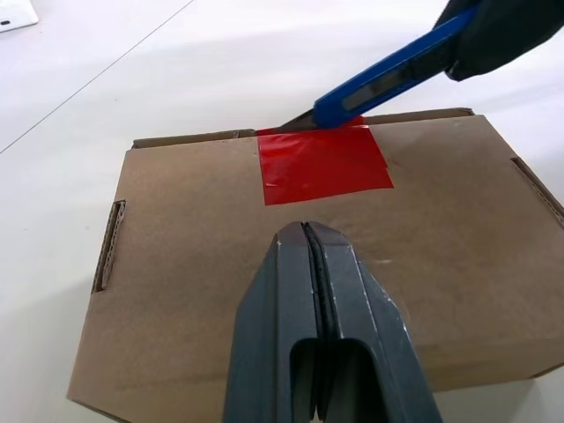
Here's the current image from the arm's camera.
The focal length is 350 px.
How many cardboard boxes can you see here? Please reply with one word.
One
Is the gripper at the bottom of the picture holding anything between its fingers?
No, nothing
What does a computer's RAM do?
Temporarily stores data in use
What's the real length of the tape at (321,165), longest dimension? I need it in m. Answer in a sentence.
I'd put the tape at (321,165) at 0.046 m.
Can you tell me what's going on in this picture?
A blue-handled cutter held by a dark gripper is at a piece of red tape on the edge of a brown cardboard box, with another gripper in the foreground, all over a white surface.
